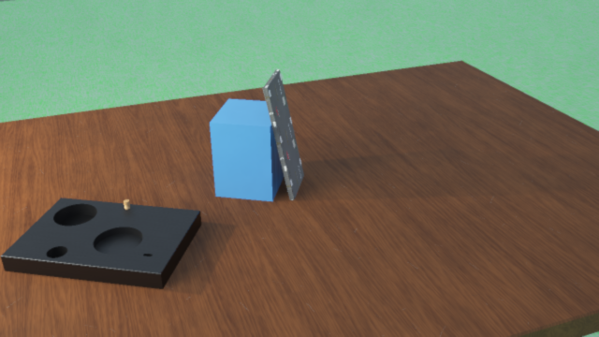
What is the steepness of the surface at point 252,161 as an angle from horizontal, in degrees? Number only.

90

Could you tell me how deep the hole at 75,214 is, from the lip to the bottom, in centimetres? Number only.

1.6

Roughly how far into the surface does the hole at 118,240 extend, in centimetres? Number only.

0.9

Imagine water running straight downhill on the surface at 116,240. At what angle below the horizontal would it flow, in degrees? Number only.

1

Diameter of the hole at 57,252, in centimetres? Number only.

2.2

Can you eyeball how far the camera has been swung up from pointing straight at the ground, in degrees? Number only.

62

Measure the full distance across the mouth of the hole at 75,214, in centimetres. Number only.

4.9

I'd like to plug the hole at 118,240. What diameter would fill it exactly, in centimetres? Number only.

5.2

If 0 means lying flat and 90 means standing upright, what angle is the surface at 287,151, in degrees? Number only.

79

